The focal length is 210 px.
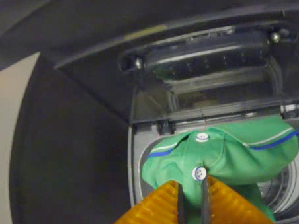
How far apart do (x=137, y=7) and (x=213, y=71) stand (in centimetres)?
52.2

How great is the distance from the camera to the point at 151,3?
1.974 feet

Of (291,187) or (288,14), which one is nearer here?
(288,14)

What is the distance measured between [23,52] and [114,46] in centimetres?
75.9

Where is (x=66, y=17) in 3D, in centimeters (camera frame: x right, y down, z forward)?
(-29.8, -34.6, 61.0)

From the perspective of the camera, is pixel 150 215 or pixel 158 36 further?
pixel 158 36

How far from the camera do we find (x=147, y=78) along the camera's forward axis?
26.8cm

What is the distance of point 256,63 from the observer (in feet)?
0.69

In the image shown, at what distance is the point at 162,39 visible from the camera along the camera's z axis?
0.21m

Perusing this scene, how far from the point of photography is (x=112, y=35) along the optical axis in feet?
2.47

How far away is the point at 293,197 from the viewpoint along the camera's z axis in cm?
26.6

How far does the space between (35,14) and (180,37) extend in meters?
0.61

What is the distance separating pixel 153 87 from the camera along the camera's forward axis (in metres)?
0.29

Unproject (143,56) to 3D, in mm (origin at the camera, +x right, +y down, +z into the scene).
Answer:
(-9, -70, 232)

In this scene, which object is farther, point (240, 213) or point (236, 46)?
point (236, 46)

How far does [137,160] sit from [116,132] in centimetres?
8.3

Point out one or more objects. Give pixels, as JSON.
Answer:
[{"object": "green shirt", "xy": [229, 155]}]

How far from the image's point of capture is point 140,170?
0.40 metres
